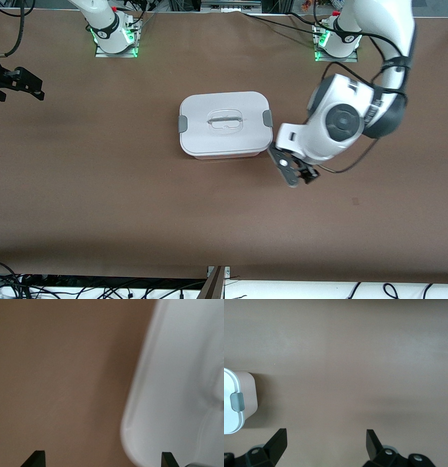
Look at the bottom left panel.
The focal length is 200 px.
Query: distance camera the lid seen at (191, 359)
A rough figure will do. Tell me briefly.
Result: It's about 244mm away.
Query: need to line the fingers up with the lid seen at (191, 359), which way, left or right? Tell me briefly.
Result: Confirmed: right.
Query: Measure how far the lid seen at (191, 359) sits above or below the gripper's centerline in the wrist view. A rough figure will do. Tell me briefly.
Result: Go 83mm up.
